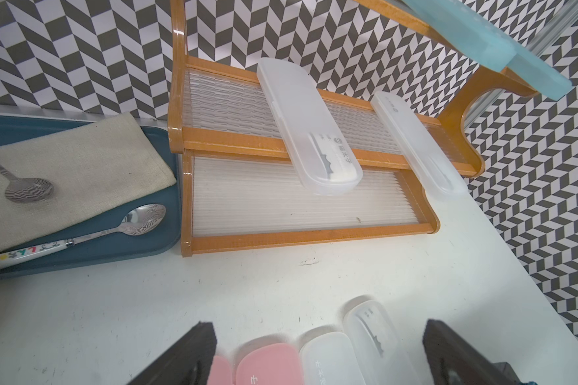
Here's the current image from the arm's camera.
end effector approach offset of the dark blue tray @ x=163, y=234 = 19 cm
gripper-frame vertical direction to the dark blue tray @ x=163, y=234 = Down
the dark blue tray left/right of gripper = Left
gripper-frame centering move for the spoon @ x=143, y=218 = 21 cm left, 6 cm down
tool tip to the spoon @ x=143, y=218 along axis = 19 cm
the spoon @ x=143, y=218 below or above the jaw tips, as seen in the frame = Above
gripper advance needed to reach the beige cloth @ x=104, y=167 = 23 cm
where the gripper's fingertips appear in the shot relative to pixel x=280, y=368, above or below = Above
